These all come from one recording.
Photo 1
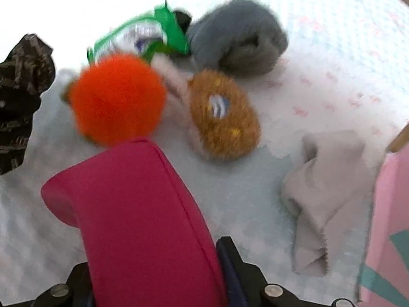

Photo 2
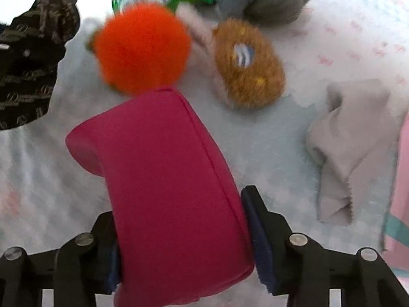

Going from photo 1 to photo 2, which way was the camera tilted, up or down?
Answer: down
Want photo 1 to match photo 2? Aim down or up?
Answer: down
